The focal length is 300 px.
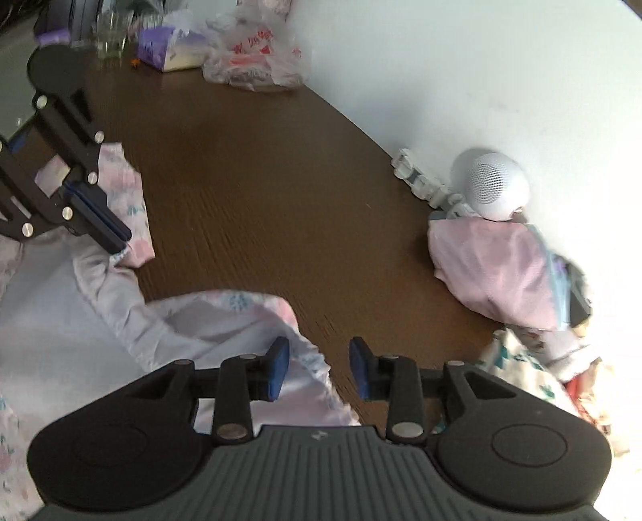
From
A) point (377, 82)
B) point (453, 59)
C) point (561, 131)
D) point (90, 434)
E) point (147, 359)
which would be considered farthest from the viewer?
point (377, 82)

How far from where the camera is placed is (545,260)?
10.05 inches

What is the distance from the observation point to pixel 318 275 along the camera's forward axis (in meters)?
0.249

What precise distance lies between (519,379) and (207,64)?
624mm

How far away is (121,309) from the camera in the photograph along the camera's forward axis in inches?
6.04

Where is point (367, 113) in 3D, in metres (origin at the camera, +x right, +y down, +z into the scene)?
(0.076, -0.285, 0.466)

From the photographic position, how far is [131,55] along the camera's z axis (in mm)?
413

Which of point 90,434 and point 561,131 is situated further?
point 561,131

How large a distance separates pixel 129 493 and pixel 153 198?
25.8 centimetres

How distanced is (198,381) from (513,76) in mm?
449

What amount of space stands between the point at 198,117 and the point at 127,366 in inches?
13.10

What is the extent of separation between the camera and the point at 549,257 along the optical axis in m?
0.257

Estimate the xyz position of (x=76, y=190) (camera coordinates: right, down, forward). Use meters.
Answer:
(-0.142, -0.049, 0.122)

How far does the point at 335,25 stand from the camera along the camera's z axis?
43.2cm

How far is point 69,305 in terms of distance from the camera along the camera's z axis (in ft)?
0.455

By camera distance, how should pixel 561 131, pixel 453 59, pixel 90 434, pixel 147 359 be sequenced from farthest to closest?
pixel 453 59, pixel 561 131, pixel 147 359, pixel 90 434

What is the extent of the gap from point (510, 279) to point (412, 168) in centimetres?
21.6

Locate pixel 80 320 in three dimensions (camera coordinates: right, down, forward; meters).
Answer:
(-0.150, 0.028, 0.139)

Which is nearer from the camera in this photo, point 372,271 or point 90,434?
point 90,434

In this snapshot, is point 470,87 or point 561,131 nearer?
point 561,131

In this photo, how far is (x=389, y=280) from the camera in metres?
0.277

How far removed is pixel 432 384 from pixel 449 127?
403 mm

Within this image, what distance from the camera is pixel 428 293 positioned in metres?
0.286
